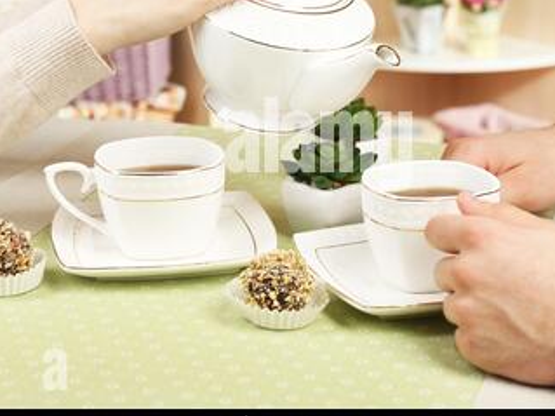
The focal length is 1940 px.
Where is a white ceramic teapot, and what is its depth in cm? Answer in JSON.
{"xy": [289, 51], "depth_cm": 125.4}
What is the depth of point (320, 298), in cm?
122.0
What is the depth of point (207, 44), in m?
1.291
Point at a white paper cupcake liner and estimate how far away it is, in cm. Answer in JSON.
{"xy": [279, 315], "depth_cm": 119.3}
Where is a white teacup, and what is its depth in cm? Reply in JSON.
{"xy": [152, 194], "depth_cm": 125.8}
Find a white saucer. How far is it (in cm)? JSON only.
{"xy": [218, 258], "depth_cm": 128.7}
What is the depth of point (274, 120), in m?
1.308
